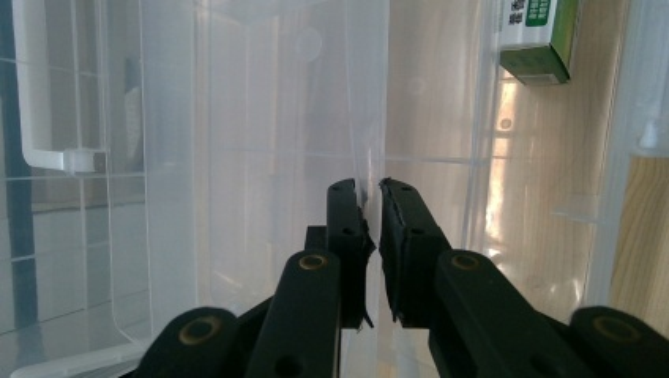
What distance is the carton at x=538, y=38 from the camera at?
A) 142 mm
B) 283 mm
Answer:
A
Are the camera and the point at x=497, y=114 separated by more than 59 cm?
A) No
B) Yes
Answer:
A
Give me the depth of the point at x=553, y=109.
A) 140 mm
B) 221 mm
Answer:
B
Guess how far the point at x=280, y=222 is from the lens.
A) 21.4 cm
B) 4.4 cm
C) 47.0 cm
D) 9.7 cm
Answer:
A
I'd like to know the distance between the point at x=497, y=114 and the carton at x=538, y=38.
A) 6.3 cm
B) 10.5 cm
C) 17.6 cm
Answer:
B
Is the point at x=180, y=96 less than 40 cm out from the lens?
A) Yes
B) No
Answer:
A
